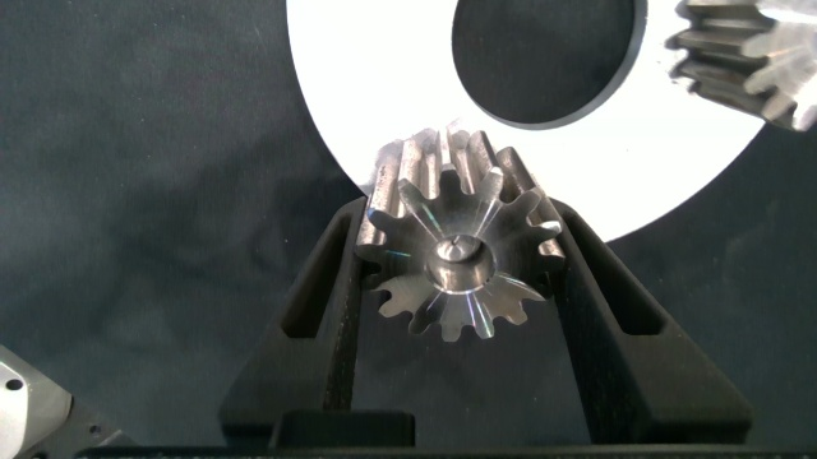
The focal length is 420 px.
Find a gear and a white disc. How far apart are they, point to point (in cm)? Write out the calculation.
Gear: at (461, 227), depth ≈ 9.7 cm
White disc: at (622, 163), depth ≈ 12.5 cm
Difference across the image ≈ 5.6 cm
Depth difference = 12.5 - 9.7 = 2.8 cm
Total distance = √(difference across the image² + depth difference²) = √(5.6² + 2.8²) = 6.3 cm
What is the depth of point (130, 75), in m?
0.125
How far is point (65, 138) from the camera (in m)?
0.135
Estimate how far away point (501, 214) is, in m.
0.096
